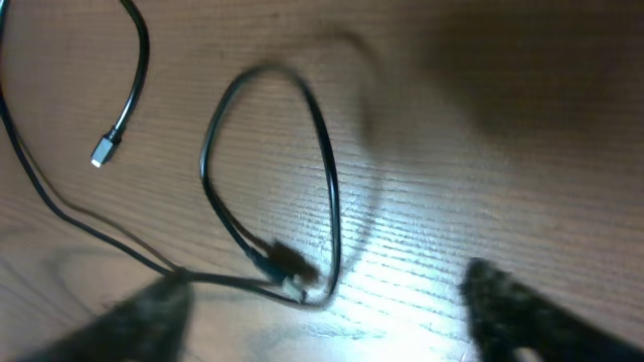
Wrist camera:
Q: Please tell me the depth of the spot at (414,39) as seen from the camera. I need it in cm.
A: 14.4 cm
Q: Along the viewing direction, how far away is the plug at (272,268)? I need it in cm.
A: 19.2 cm
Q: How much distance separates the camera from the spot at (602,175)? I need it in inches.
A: 5.0 in
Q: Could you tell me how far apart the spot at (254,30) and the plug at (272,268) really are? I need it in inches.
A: 5.2 in
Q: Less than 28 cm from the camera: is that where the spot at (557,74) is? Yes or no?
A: Yes
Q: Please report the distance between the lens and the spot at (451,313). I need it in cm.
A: 15.9 cm
